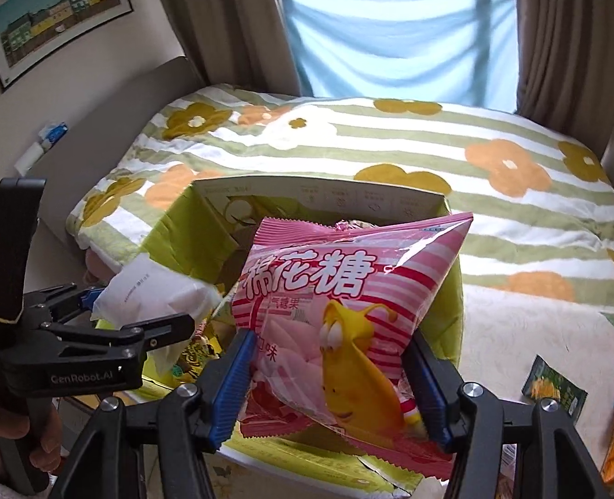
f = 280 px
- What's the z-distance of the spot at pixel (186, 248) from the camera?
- approximately 34.9 cm
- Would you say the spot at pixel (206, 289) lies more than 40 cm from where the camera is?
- no
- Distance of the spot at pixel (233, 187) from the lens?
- approximately 31.4 cm
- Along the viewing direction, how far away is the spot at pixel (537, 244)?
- approximately 48.5 cm
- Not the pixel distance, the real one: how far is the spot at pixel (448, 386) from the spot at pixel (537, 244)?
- approximately 63.9 cm
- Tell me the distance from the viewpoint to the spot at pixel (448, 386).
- approximately 7.0 cm
